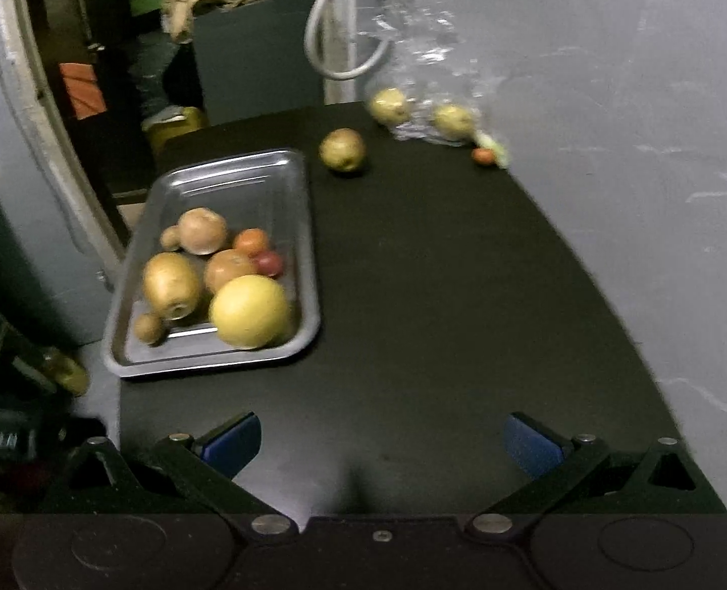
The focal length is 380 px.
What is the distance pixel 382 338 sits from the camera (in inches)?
12.40

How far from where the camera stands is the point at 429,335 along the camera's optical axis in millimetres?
317

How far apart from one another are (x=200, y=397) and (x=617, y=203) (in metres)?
0.425

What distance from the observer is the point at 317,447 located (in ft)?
0.845

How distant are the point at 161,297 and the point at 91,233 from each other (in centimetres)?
87.1

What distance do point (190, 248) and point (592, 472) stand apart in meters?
0.373

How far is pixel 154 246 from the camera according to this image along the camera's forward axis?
386 mm

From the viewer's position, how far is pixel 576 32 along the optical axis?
27.4 cm

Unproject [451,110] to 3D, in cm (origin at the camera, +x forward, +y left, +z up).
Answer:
(47.6, -11.9, 26.2)

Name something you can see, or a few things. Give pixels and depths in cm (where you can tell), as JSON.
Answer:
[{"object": "dark tabletop", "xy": [429, 290], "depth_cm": 34.6}, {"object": "greenish-yellow round fruit", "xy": [342, 150], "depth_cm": 42.2}, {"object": "crumpled clear plastic bag", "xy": [419, 78]}]

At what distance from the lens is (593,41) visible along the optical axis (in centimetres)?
25.8

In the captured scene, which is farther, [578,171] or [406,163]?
[406,163]

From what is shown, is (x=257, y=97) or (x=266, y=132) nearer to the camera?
(x=266, y=132)

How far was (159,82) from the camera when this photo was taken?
4.366ft

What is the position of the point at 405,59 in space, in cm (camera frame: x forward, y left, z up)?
(45.2, -5.3, 33.2)

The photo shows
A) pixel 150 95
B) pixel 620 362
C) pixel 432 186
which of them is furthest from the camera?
pixel 150 95

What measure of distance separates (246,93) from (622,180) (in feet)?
3.904

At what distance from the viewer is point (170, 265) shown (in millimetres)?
296
